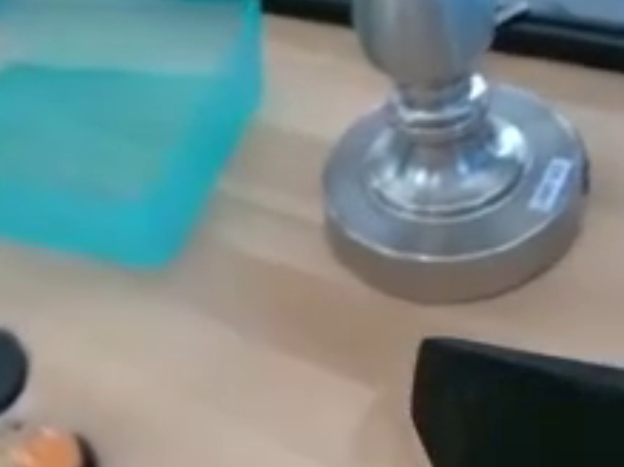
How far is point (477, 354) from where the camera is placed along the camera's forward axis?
101 millimetres

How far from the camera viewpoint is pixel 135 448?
0.464 metres

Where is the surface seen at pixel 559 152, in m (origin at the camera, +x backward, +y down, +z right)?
(-0.498, -0.040, 0.117)

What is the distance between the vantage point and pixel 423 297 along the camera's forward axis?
19.36 inches

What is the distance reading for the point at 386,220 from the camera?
489 millimetres

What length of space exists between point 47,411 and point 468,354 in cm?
42.5

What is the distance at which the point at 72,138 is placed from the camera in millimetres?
632

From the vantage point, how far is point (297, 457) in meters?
0.450

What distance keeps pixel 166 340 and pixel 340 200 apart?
0.119 m

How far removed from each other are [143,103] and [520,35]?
0.241m

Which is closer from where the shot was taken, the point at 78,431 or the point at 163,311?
the point at 78,431

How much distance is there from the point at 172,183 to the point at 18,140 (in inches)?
7.31

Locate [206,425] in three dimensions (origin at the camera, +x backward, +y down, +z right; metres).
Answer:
(-0.467, 0.096, -0.053)

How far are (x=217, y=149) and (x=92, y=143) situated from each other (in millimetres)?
110

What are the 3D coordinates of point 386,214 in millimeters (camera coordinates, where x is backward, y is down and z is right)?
(-491, -9, 34)

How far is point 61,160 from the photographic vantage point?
62.0cm

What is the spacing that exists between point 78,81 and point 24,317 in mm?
218

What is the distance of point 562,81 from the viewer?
581 millimetres

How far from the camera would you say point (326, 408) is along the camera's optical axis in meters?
0.464
